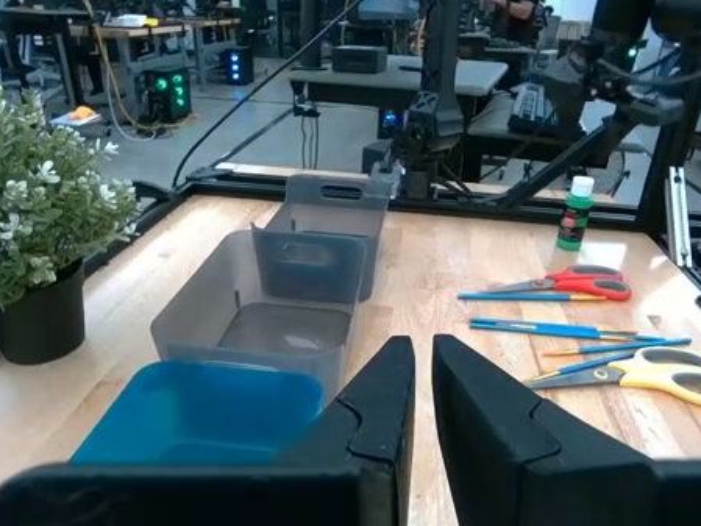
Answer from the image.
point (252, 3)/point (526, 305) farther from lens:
point (252, 3)
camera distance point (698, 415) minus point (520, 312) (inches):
-5.5
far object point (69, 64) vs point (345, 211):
point (69, 64)
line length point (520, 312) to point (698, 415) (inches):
7.4
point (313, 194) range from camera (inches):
27.4
